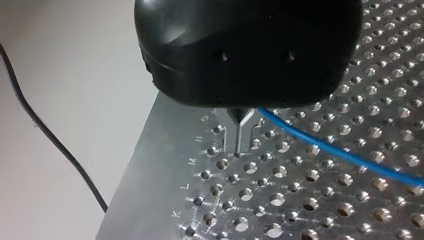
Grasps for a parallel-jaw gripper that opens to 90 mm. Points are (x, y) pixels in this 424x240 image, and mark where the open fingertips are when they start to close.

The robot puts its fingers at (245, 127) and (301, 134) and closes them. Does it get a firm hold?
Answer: Yes

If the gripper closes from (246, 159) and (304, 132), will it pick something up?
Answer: Yes

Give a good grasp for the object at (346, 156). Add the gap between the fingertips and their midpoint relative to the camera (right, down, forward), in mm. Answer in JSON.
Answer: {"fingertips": [[253, 134], [368, 141]], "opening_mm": 74, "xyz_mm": [63, 6, 206]}

